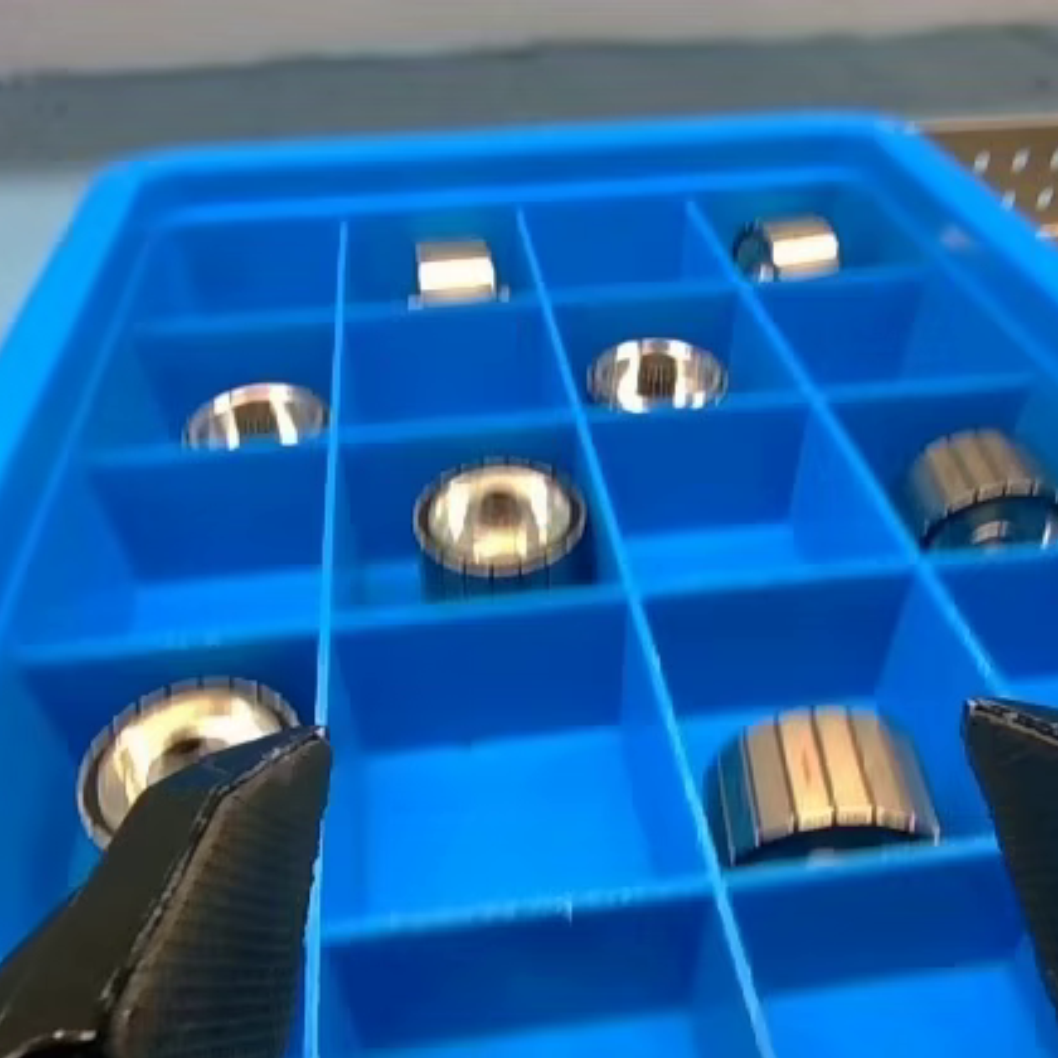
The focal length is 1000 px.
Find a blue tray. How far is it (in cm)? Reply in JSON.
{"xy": [527, 918], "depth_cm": 13.2}
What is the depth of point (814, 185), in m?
0.282
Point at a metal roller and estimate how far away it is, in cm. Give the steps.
Position in the image: (973, 489)
Edges: (905, 490), (1056, 486)
Apparent size = sqrt((1056 - 905)^2 + (490 - 486)^2) = 151 px
Physical size ≈ 2.9 cm
Depth = focal length * physical size / apparent size = 1000 * 2.9 / 151 = 19.2 cm
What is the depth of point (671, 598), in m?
0.178
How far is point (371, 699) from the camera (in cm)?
17.8
